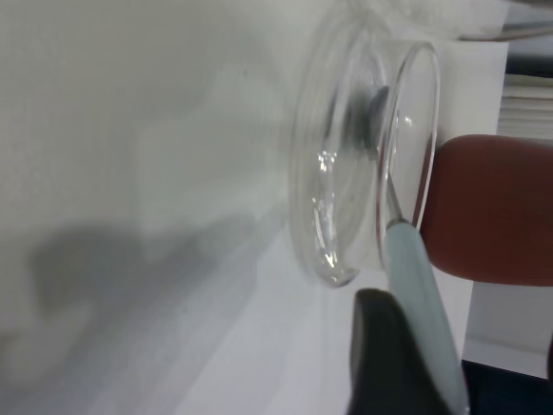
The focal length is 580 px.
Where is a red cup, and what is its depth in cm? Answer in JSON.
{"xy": [491, 206], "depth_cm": 33.5}
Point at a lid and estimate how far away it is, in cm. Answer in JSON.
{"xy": [325, 186], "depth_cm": 19.4}
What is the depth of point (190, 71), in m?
0.11
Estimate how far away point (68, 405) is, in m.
0.10
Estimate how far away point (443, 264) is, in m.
0.37
